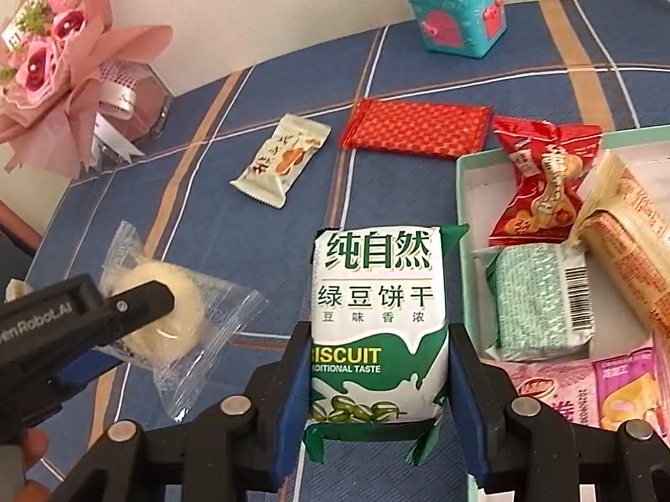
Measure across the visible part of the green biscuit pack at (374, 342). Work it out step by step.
True size ≈ 3.8 cm
Edges: (312, 340), (448, 346)
Size in the image = √((448 − 312)² + (346 − 340)²) = 136 px
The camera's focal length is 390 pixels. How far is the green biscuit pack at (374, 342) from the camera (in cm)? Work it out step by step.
Depth = focal length × true size ÷ size in the image = 390 × 3.8 ÷ 136 = 10.9 cm
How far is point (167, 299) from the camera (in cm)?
17.2
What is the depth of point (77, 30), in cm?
33.4
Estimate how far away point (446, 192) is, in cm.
27.5
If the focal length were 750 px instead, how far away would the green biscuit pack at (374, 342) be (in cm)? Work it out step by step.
Depth = focal length × true size ÷ size in the image = 750 × 3.8 ÷ 136 = 21.0 cm
